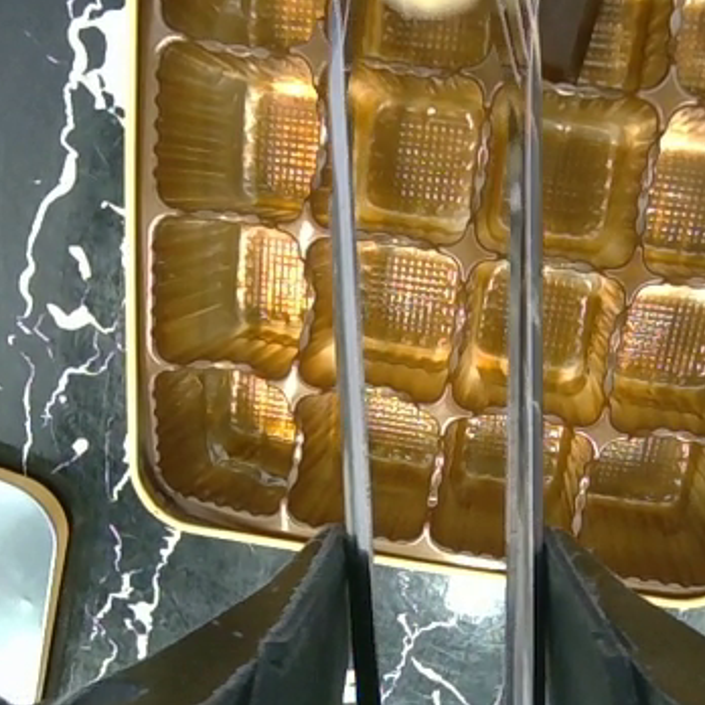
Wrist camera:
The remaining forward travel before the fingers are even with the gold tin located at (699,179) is 12 centimeters.
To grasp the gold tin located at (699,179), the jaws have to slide right.
